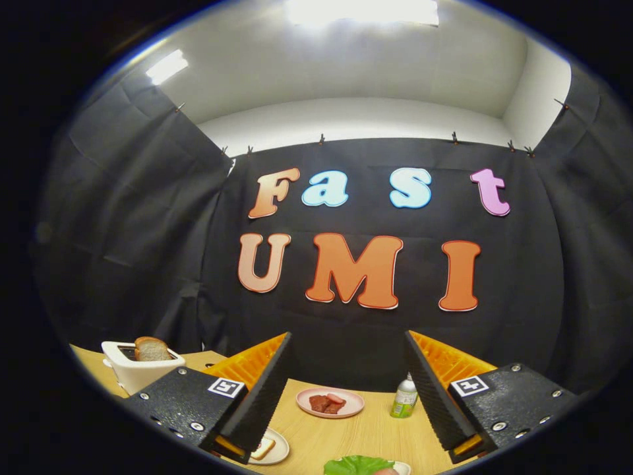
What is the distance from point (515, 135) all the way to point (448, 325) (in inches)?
114.26

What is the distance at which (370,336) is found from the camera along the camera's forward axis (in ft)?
2.367

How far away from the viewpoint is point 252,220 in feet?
3.982

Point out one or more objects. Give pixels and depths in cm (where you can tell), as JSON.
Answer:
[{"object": "white plate", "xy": [276, 452]}, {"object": "small green bottle", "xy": [405, 397], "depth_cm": 34.9}, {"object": "pink plate", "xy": [330, 402], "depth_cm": 44.7}, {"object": "wooden table", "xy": [352, 432]}, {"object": "white toaster", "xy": [138, 369]}]

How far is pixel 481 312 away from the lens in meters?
0.592

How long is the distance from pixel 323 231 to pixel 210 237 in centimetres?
77.1

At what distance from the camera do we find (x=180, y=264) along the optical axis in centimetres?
108.0

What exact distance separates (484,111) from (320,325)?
3529 mm

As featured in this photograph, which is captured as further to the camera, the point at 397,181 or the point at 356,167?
the point at 356,167

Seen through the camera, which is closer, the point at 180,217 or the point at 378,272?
the point at 378,272

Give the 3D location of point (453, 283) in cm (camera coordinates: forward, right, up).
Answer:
(68.0, 50.9, -19.8)

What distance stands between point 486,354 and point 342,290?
67.7cm

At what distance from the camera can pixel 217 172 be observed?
1447 millimetres

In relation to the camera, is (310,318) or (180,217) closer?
(310,318)

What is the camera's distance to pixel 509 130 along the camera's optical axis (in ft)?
5.383

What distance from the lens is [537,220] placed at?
602mm

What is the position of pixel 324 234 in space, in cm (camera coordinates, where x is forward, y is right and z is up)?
(95.9, 3.3, 1.5)

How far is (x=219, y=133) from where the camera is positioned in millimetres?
3048
